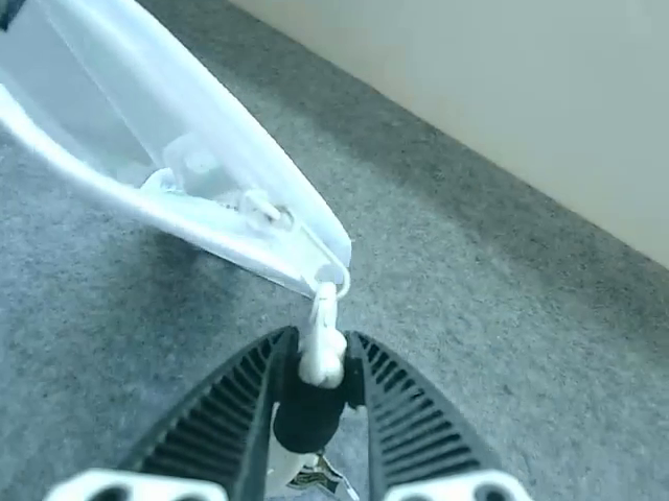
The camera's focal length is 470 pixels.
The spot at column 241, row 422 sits 88 millimeters from the camera.
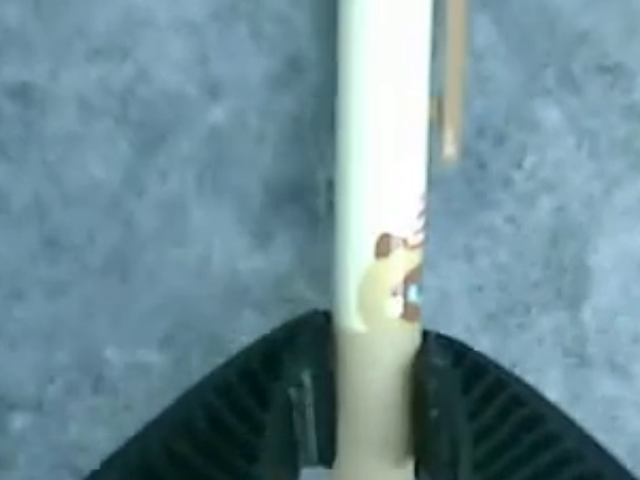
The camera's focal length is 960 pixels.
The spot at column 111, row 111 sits 128 millimeters from the camera.
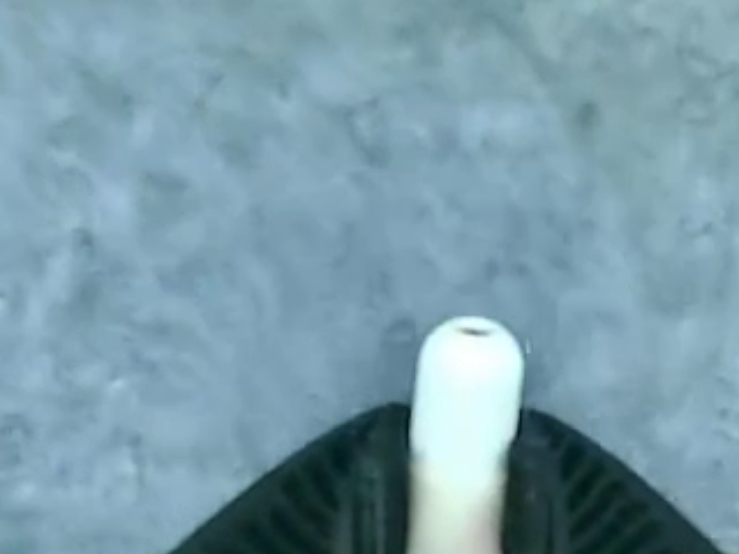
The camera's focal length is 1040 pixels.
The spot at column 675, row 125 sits 108 millimeters from the camera.
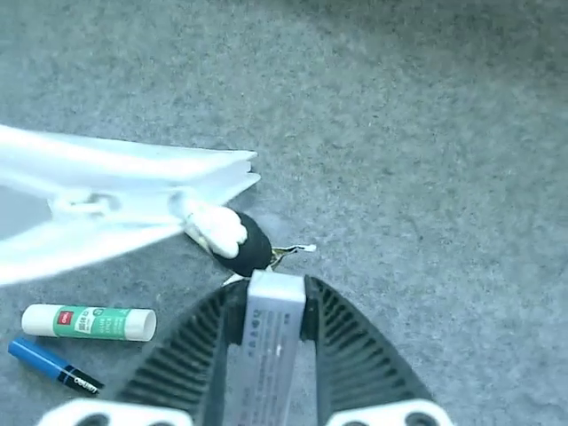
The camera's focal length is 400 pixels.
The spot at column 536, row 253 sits 259 millimeters from the camera.
